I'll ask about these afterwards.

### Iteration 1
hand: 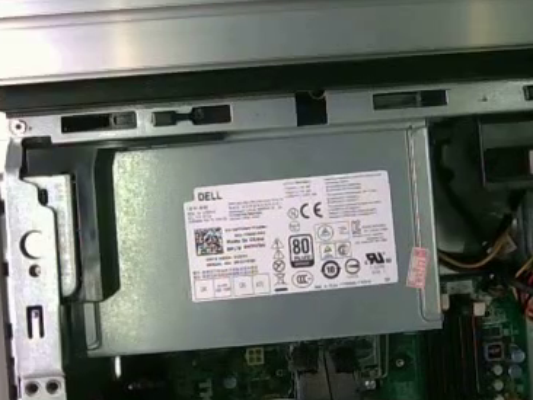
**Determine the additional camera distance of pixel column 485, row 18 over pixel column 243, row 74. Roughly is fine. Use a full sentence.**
Subtracting the depth of pixel column 243, row 74 from that of pixel column 485, row 18 gives 6 inches.


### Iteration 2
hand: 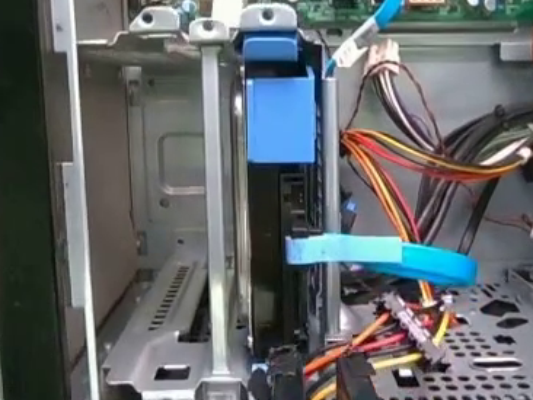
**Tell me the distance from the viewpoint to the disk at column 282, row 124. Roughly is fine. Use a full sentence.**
The disk at column 282, row 124 sits 7 inches from the camera.

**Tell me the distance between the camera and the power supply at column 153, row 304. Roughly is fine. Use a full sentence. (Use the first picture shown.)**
The power supply at column 153, row 304 is at a depth of 9 inches.

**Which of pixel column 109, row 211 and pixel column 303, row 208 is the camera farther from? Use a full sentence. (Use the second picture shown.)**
As for pixel column 109, row 211 and pixel column 303, row 208, the farther away is pixel column 109, row 211.

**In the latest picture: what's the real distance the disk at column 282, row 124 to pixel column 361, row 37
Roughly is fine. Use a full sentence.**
The disk at column 282, row 124 and pixel column 361, row 37 are 4 inches apart.

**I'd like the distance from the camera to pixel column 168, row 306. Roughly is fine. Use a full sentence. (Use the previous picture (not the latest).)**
From where the picture was taken, pixel column 168, row 306 is about 9 inches away.

